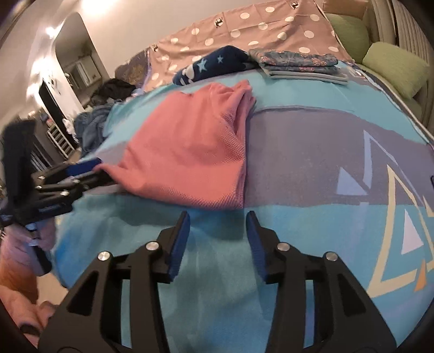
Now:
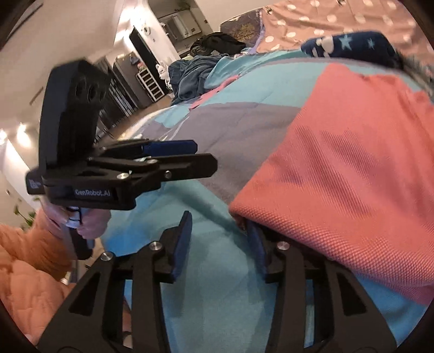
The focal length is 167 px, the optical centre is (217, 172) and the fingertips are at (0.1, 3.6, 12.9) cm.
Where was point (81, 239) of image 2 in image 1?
[42, 252]
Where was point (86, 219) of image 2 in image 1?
[42, 232]
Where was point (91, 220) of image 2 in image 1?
[46, 233]
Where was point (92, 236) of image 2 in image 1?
[49, 247]
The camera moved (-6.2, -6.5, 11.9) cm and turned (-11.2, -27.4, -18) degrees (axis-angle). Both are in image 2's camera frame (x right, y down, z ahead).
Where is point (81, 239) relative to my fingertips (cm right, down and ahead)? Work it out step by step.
Match in image 1: (42, 252)
Lens distortion: too large to triangulate
Depth ≈ 12.3 cm
Right of the camera ≈ -14.6 cm
Down from the camera ≈ 7.2 cm
Offset = (right, down, depth) − fingertips = (-14.6, 7.2, 12.3) − (0.1, 3.6, 12.9) = (-14.7, 3.6, -0.6) cm
If I closed now, would that point be between the fingertips? no
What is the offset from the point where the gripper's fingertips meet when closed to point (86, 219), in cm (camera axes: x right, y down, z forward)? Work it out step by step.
Match in image 1: (42, 232)
Lens distortion: too large to triangulate
Depth ≈ 12.0 cm
Right of the camera ≈ -12.7 cm
Down from the camera ≈ 4.6 cm
Offset = (right, down, depth) − fingertips = (-12.7, 4.6, 12.0) − (0.1, 3.6, 12.9) = (-12.8, 1.0, -0.9) cm
If I closed now, would that point be between the fingertips? no
